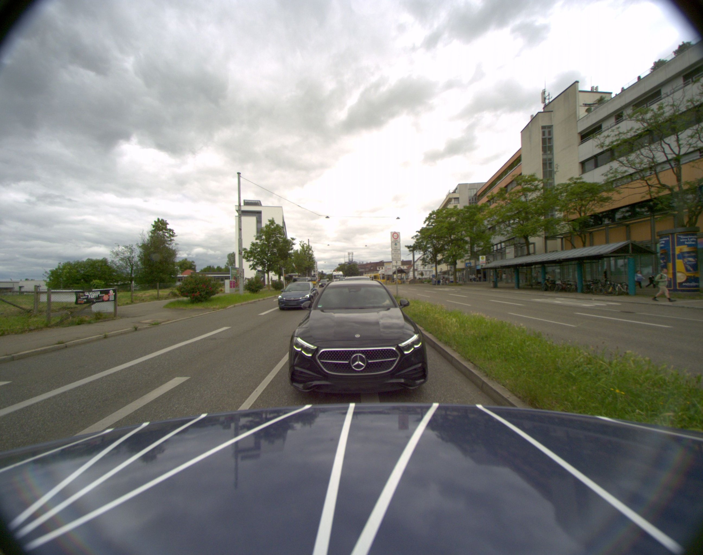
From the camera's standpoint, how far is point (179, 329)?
9112 mm

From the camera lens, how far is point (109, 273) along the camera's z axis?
3953cm

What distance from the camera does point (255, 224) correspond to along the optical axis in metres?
74.3

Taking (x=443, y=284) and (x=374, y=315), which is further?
(x=443, y=284)

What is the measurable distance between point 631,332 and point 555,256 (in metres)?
16.5

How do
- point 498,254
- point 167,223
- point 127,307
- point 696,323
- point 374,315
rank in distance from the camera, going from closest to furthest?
point 374,315 → point 696,323 → point 127,307 → point 498,254 → point 167,223

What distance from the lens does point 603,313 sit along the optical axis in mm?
11785

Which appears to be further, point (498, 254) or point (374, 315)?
point (498, 254)

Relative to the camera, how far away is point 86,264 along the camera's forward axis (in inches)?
1479

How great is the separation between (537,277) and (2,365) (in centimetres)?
3746

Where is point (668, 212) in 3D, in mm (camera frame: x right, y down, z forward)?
(25294, -5443, 19804)

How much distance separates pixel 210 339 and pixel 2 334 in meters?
6.31

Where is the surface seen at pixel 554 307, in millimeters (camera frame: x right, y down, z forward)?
(11364, 1528, 13937)

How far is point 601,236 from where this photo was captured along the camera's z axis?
26.9 meters

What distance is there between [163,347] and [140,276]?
50.3m

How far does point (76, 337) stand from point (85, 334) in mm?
501

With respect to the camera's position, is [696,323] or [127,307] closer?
[696,323]

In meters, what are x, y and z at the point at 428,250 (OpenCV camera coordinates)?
(14.30, -5.54, 46.46)

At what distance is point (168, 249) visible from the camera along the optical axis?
53.2 m

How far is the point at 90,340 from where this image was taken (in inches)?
279

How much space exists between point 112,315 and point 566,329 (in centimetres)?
1881

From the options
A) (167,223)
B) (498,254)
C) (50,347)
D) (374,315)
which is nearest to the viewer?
(374,315)

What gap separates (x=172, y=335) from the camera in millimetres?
8146
